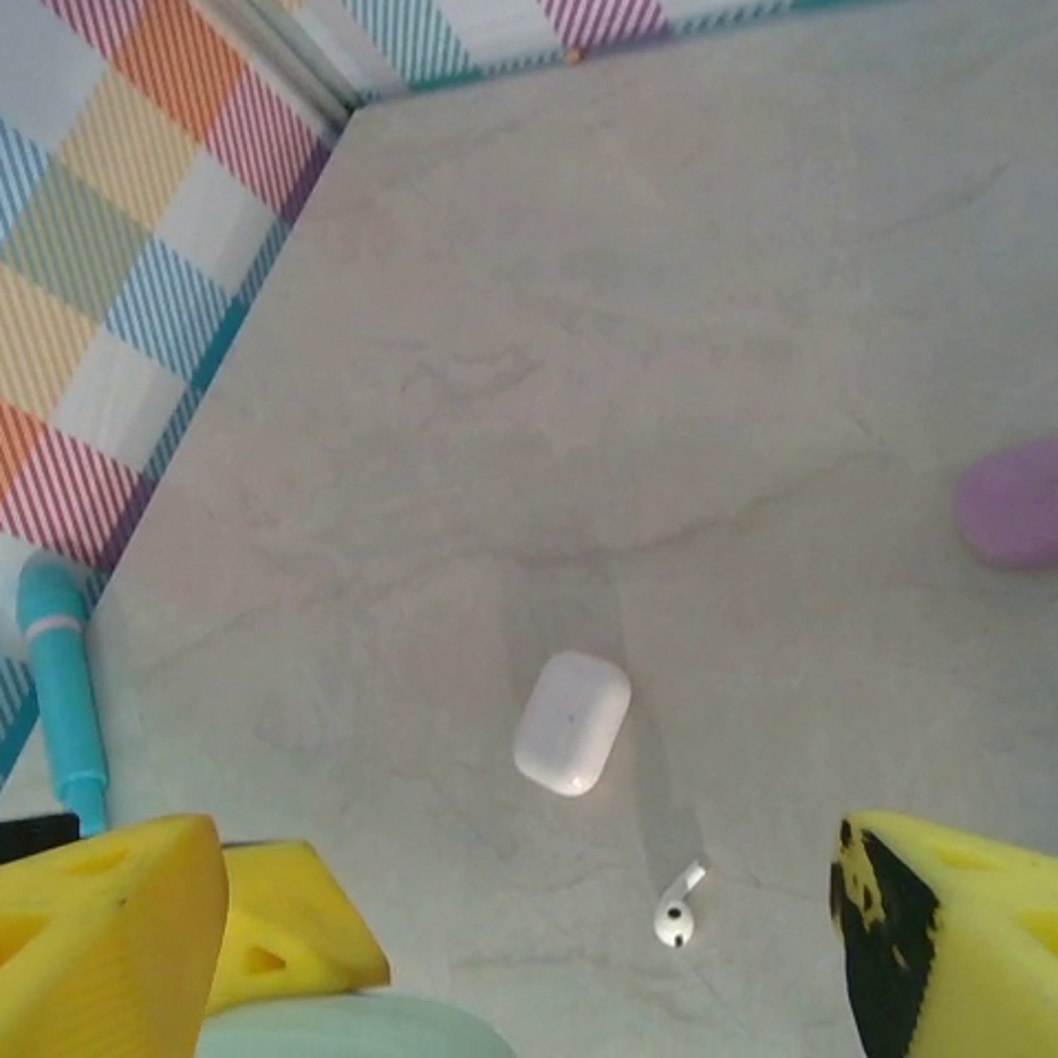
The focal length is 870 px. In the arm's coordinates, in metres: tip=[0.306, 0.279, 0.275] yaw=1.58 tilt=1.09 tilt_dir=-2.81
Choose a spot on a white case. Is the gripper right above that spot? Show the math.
White case: pixel (574, 721)
Where the gripper would land: (927, 984)
Gap right in the image: about -0.115 m
Gap up in the image: about 0.103 m
Image right, in the arm's axes = (cos(yaw), sin(yaw)) = (cos(1.58), sin(1.58)) = (-0.009, 1.000)
Image up, in the arm's axes = (-sin(yaw), cos(yaw)) = (-1.000, -0.009)
Move = gap right * image right + gap up * image up = -0.115 * (-0.009, 1.000) + 0.103 * (-1.000, -0.009) = (-0.102, -0.116) m
Target = tip + move = (0.306, 0.279) + (-0.102, -0.116) = (0.204, 0.163) m
Length of the move = sqrt((-0.102)^2 + (-0.116)^2) = 0.154 m
Lined up (within 0.02 m)? 0.154 >= 0.02, so no
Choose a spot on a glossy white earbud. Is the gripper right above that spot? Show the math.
Glossy white earbud: pixel (679, 909)
Where the gripper would land: (927, 984)
Gap right in the image: about -0.079 m
Gap up in the image: about 0.028 m
Image right, in the arm's axes = (cos(yaw), sin(yaw)) = (cos(1.58), sin(1.58)) = (-0.009, 1.000)
Image up, in the arm's axes = (-sin(yaw), cos(yaw)) = (-1.000, -0.009)
Move = gap right * image right + gap up * image up = -0.079 * (-0.009, 1.000) + 0.028 * (-1.000, -0.009) = (-0.027, -0.079) m
Target = tip + move = (0.306, 0.279) + (-0.027, -0.079) = (0.279, 0.200) m
Length of the move = sqrt((-0.027)^2 + (-0.079)^2) = 0.083 m
Lined up (within 0.02 m)? 0.083 >= 0.02, so no
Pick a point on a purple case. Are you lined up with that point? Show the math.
Purple case: pixel (1052, 499)
Where the gripper would land: (927, 984)
Gap right in the image: about 0.079 m
Gap up in the image: about 0.145 m
Image right, in the arm's axes = (cos(yaw), sin(yaw)) = (cos(1.58), sin(1.58)) = (-0.009, 1.000)
Image up, in the arm's axes = (-sin(yaw), cos(yaw)) = (-1.000, -0.009)
Move = gap right * image right + gap up * image up = 0.079 * (-0.009, 1.000) + 0.145 * (-1.000, -0.009) = (-0.146, 0.078) m
Target = tip + move = (0.306, 0.279) + (-0.146, 0.078) = (0.160, 0.357) m
Length of the move = sqrt((-0.146)^2 + 0.078^2) = 0.166 m
Lined up (within 0.02 m)? 0.166 >= 0.02, so no
